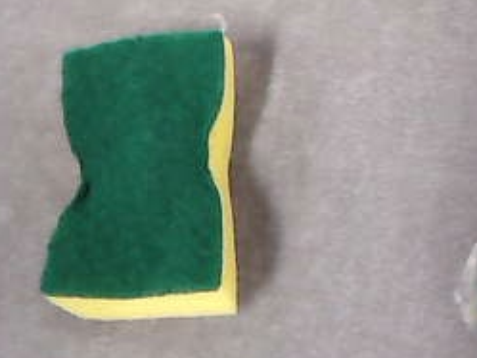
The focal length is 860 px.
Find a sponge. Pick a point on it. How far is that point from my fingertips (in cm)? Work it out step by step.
Where the fingertips would meet: at (177, 269), depth ≈ 13.4 cm
Sponge: at (140, 169), depth ≈ 30.4 cm
Ahead = object depth - fingertip depth = 30.4 - 13.4 = 17.0 cm
Right of the fingertips ≈ -1.3 cm
Down from the fingertips ≈ -0.2 cm
Total distance = sqrt(ahead^2 + right^2 + down^2) = sqrt(17.0^2 + (-1.3)^2 + (-0.2)^2) = 17.1 cm
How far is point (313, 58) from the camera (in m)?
0.338
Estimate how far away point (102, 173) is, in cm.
31.5
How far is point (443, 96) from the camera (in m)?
0.313
